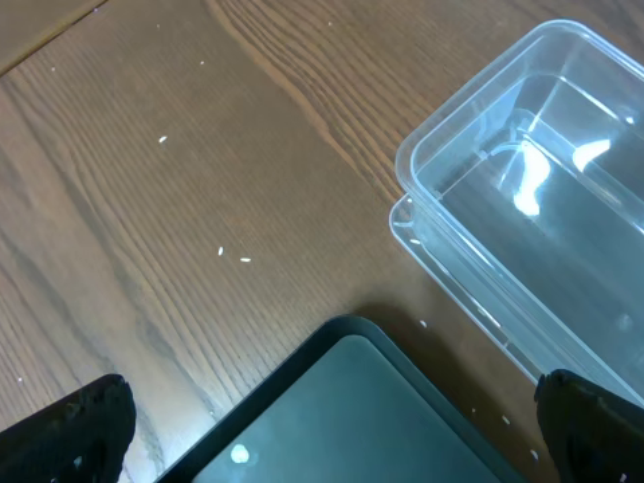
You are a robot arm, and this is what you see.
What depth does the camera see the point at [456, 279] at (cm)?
30.1 cm
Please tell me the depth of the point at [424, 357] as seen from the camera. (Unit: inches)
11.6 in
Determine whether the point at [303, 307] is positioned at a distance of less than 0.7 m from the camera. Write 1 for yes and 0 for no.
1
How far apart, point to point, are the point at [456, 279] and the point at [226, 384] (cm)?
17.8 cm
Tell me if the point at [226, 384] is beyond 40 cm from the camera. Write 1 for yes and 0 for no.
0
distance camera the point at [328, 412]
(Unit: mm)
292 mm
